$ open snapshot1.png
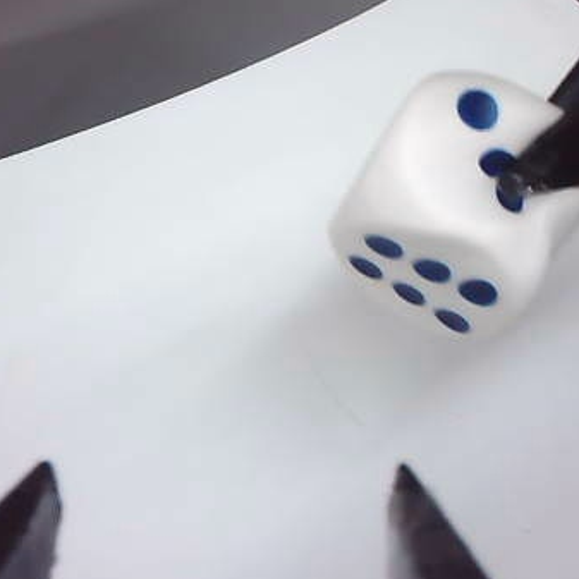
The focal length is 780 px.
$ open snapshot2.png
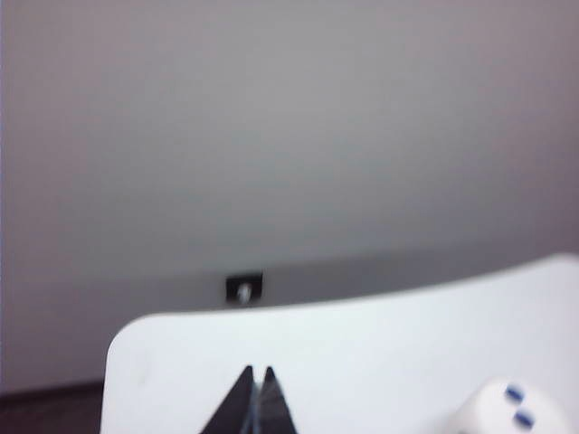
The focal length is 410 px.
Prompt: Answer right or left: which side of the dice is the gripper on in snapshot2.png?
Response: left

